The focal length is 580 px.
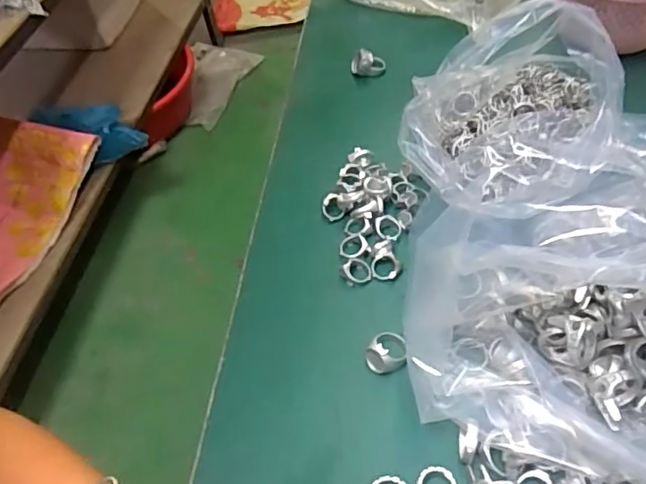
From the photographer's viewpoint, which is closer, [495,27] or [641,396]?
[641,396]

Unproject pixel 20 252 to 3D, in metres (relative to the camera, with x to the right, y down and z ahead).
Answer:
(-0.585, 0.017, 1.143)

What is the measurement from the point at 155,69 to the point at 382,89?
1.101 m

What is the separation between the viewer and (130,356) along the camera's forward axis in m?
1.266

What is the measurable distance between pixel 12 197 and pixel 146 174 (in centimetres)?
38.5

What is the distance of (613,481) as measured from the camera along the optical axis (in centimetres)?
31.9

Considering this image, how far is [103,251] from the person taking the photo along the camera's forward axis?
1.386 m

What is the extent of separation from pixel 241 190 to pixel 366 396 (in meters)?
1.126

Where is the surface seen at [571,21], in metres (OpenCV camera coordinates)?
(0.166, -0.147, 0.366)

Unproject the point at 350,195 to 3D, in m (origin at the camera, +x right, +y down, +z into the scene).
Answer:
(0.023, -0.039, 0.471)

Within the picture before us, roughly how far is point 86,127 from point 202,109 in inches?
18.02

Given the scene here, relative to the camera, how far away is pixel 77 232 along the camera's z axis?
1.180m

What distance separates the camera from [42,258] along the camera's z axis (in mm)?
1148

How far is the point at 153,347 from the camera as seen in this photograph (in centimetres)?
126.2

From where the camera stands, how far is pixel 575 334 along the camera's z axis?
335 mm

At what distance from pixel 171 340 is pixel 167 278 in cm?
14.8

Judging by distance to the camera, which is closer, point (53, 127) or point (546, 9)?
point (546, 9)

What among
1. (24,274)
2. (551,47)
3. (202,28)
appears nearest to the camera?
(551,47)

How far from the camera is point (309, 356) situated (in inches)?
16.00

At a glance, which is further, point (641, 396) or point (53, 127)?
point (53, 127)

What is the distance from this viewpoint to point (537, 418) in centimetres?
34.9

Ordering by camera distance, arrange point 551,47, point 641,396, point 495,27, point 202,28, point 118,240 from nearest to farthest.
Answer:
point 641,396 → point 495,27 → point 551,47 → point 118,240 → point 202,28

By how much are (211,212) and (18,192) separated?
42.0 centimetres
